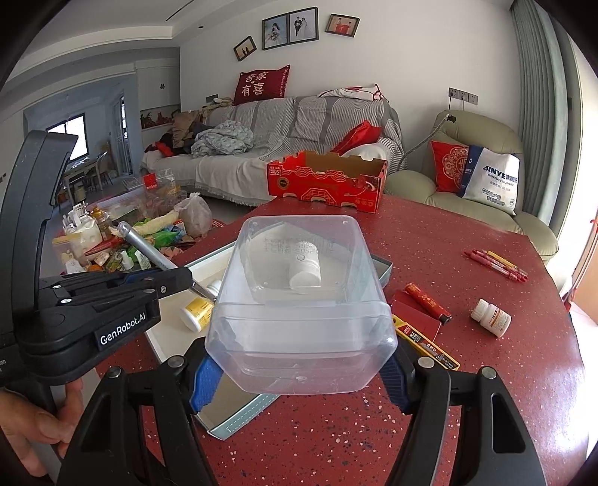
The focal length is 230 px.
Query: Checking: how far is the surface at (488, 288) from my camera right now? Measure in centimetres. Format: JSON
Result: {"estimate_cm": 29.3}
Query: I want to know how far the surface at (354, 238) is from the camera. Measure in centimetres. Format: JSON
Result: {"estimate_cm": 11.3}
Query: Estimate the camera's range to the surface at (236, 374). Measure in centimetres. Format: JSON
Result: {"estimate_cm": 8.6}
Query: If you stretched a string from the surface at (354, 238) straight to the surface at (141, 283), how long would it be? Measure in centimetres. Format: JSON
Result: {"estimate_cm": 13.0}
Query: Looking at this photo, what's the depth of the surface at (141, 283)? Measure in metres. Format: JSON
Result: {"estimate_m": 0.119}
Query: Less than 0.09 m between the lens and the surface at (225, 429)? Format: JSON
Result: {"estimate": false}
